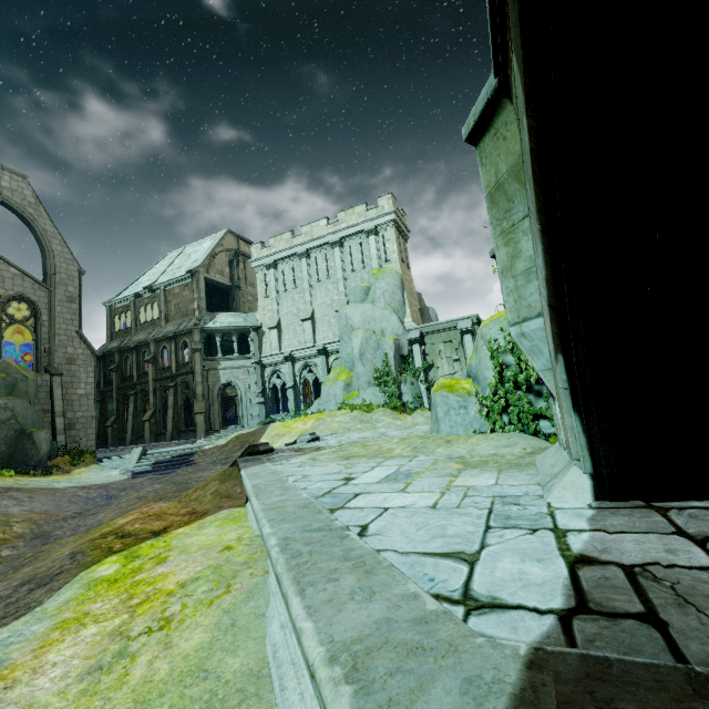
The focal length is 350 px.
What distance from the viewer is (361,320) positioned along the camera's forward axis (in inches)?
998

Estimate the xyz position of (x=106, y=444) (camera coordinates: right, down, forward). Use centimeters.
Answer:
(-2300, 839, 3294)

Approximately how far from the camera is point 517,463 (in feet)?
17.6

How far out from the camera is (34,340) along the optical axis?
24.1m

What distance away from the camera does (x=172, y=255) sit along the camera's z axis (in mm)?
39031

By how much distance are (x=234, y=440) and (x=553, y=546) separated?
68.7ft

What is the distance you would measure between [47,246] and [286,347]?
1843 centimetres

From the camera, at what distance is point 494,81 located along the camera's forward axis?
4.35 m

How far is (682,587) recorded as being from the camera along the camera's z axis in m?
1.82

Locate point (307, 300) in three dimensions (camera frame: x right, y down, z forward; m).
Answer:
(-3.94, -4.49, 29.64)

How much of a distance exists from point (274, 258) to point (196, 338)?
9.56 metres

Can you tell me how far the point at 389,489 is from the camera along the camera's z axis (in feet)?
15.5

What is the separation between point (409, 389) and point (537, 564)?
2157 centimetres

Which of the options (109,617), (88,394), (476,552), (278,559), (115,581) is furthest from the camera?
(88,394)

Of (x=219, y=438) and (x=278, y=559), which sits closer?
(x=278, y=559)

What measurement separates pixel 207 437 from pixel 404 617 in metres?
28.4

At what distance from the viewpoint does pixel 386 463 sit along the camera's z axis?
6816 millimetres

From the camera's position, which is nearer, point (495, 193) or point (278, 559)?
point (278, 559)

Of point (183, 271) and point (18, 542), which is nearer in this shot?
point (18, 542)

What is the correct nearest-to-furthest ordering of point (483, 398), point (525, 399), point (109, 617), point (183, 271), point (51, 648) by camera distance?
point (51, 648) < point (109, 617) < point (525, 399) < point (483, 398) < point (183, 271)

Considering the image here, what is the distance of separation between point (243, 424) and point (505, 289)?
2803 cm

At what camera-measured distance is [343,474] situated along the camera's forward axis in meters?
6.20

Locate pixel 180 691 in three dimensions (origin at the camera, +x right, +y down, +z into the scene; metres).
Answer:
(-1.43, 2.77, 2.91)
